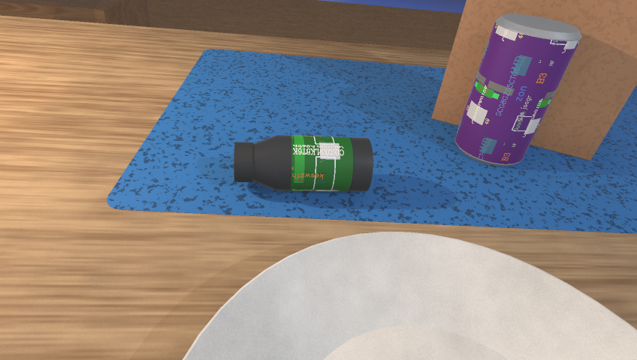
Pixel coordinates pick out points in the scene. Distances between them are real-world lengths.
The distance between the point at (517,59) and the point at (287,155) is 200 mm.
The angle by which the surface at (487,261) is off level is 34°.
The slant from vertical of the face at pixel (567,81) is 0°.
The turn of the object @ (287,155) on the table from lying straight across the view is 6°.
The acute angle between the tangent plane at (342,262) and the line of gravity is 57°.
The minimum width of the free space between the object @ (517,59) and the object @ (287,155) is 115 mm.
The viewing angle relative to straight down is 54°.
